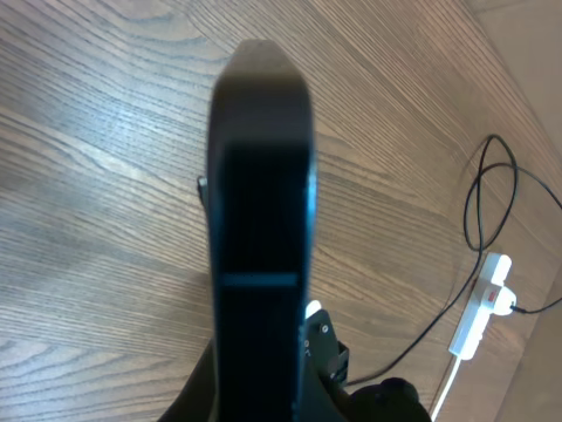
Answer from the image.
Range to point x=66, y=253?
Point x=66, y=253 sits about 29.1 centimeters away.

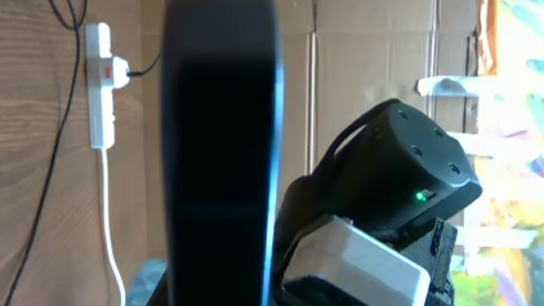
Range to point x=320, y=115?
Point x=320, y=115 sits about 110.4 centimeters away.

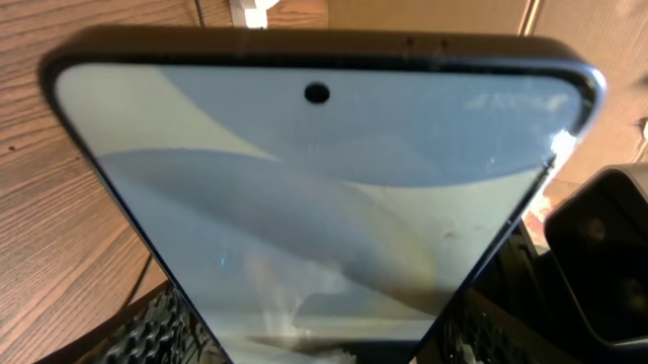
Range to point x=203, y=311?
Point x=203, y=311 sits about 8.8 centimeters away.

